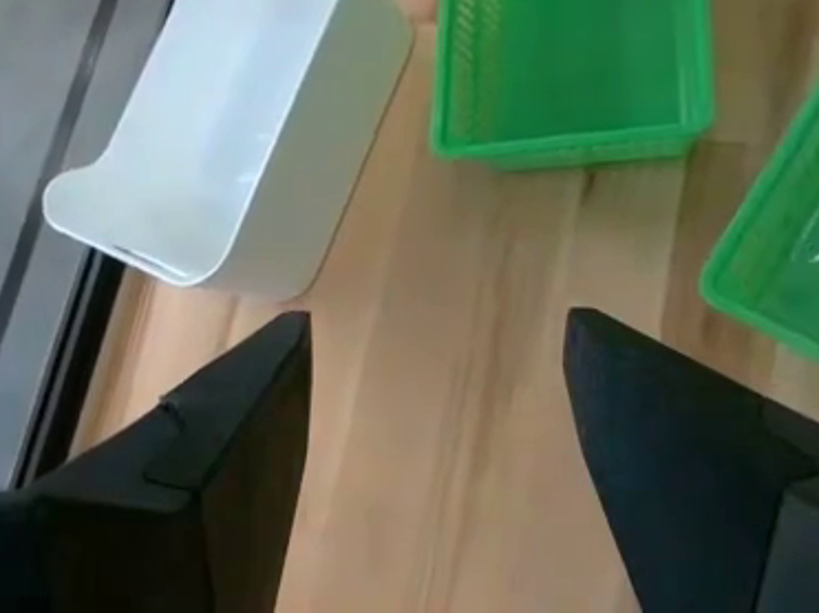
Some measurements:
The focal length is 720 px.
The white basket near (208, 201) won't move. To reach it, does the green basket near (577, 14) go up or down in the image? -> down
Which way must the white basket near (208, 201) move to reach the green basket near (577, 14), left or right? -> right
